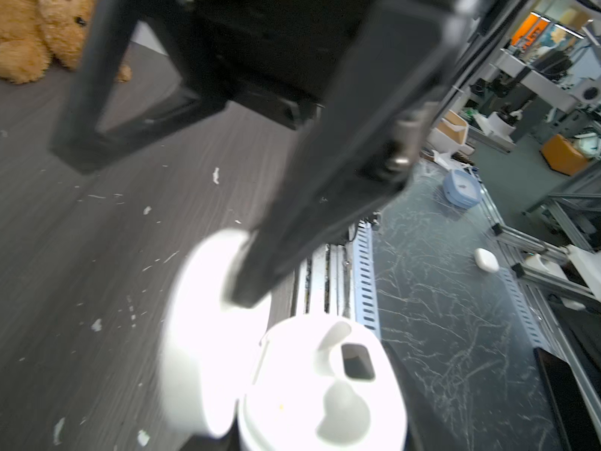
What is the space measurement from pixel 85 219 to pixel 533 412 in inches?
26.46

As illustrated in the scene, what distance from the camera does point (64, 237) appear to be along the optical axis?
0.299 m

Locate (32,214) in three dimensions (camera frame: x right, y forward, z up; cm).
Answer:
(-29.2, 30.1, 1.2)

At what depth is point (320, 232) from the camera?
0.265 feet

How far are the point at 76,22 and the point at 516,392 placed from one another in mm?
861

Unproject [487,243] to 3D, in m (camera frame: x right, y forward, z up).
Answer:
(0.464, 0.590, -0.042)

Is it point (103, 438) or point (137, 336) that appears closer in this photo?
point (103, 438)

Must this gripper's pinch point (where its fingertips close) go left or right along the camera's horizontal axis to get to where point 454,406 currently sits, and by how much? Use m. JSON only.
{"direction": "right", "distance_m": 0.204}

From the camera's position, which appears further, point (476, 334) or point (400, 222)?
point (400, 222)

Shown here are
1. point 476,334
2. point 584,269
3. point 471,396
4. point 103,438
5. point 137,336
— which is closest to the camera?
point 103,438

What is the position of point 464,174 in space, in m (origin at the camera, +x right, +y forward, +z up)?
(0.464, 0.669, 0.135)

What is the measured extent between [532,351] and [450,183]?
1.248 ft

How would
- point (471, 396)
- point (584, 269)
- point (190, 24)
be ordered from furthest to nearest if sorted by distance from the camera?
point (584, 269), point (471, 396), point (190, 24)

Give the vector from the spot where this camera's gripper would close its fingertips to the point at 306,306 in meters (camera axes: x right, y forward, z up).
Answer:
(0.004, 0.249, -0.054)

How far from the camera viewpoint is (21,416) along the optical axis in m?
0.220

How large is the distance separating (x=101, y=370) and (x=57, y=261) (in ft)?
0.390

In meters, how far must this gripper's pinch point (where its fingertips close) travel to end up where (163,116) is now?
0.122

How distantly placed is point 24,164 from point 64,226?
99mm

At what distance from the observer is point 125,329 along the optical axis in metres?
0.270

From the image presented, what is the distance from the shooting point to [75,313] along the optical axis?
0.870 ft

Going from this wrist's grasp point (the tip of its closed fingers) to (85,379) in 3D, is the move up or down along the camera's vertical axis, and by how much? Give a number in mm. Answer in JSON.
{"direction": "down", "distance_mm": 78}

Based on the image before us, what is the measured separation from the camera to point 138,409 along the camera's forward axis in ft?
0.793

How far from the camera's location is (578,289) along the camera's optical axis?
58.5 centimetres

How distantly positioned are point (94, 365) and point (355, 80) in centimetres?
31.4

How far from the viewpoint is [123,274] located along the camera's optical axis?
0.297m

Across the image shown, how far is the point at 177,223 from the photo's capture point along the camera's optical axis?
351mm

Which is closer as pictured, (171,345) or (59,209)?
(171,345)
